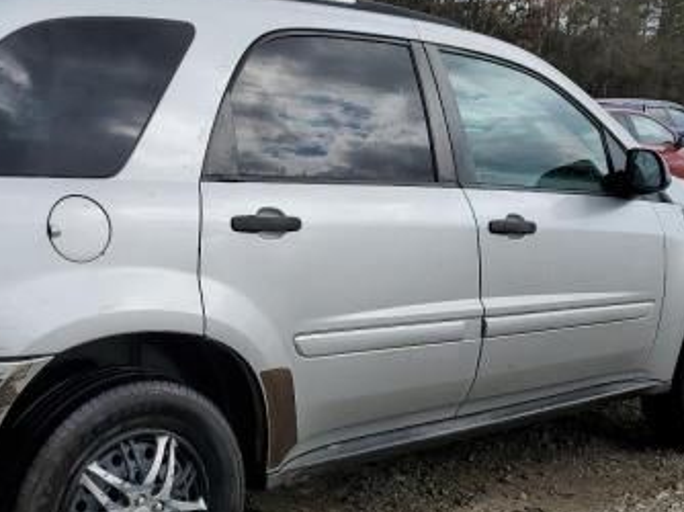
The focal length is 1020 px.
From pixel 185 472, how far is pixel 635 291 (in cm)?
215

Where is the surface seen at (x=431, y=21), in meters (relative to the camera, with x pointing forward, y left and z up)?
(3.65, -0.30, 0.82)

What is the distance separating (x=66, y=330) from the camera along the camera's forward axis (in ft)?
7.83

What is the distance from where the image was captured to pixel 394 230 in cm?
316

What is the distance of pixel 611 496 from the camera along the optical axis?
408 cm

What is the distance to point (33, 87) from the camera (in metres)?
2.50

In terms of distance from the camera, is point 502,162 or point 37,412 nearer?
point 37,412

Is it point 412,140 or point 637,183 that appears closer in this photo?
point 412,140

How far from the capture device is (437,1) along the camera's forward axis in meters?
60.0

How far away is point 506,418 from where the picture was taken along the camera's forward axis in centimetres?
371

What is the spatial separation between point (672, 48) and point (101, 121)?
66.9m

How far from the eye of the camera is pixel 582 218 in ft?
12.8

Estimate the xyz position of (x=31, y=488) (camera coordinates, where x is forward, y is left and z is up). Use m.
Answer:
(2.36, 0.74, -0.56)

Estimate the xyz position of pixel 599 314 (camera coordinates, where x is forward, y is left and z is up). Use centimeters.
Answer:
(396, -96, -22)

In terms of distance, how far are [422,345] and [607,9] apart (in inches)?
2546

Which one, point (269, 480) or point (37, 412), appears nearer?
point (37, 412)

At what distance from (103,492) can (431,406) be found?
130 centimetres

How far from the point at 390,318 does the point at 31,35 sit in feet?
4.45

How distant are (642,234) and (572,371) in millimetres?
623

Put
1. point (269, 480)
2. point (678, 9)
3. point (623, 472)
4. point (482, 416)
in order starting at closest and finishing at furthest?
1. point (269, 480)
2. point (482, 416)
3. point (623, 472)
4. point (678, 9)

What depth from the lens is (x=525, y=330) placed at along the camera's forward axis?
365 centimetres

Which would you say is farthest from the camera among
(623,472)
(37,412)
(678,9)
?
(678,9)

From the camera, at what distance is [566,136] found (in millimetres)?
4013
